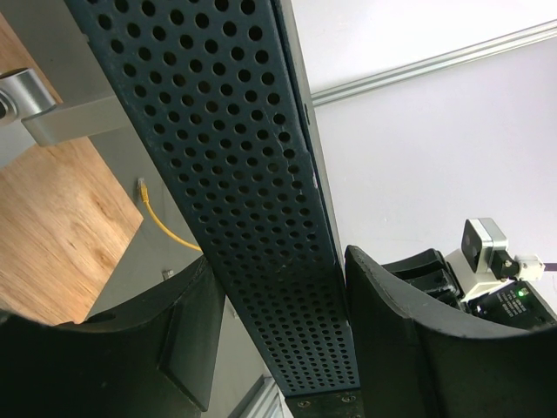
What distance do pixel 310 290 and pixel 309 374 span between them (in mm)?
63

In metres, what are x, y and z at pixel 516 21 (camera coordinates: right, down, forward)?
(0.555, -0.446, 0.798)

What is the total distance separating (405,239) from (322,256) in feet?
2.75

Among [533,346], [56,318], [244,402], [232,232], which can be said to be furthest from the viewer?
[244,402]

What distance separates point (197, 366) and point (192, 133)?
67 millimetres

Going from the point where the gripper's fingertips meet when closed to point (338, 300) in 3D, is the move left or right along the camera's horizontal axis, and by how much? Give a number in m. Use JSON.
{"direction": "right", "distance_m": 0.020}

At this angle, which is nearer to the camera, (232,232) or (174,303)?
(174,303)

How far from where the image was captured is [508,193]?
33.10 inches

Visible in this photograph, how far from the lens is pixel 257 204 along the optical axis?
10.0cm

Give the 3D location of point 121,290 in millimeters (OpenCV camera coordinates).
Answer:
(-216, 108, 452)

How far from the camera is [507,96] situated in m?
0.85

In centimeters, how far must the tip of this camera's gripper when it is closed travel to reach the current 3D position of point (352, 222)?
79.7

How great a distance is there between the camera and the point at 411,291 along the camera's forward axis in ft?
0.31

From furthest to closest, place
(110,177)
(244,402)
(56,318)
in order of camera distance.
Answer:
(244,402) → (110,177) → (56,318)

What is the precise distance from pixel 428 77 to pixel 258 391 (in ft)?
3.02

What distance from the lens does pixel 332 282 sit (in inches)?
4.78

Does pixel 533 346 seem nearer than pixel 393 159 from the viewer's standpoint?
Yes

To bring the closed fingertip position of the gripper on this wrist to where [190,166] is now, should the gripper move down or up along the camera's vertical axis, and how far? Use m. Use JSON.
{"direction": "up", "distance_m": 0.031}

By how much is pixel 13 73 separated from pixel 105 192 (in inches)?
7.48

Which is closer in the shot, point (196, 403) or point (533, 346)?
point (533, 346)

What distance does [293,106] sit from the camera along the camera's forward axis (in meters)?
0.08

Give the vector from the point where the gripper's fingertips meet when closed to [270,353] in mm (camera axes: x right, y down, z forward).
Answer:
(-7, 45, 2)

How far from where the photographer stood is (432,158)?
888 millimetres

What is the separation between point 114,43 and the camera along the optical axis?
0.07 metres

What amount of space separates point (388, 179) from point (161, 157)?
0.88 metres

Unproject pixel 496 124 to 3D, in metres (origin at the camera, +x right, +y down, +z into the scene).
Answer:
(0.543, -0.215, 0.855)

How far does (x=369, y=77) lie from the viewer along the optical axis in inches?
36.11
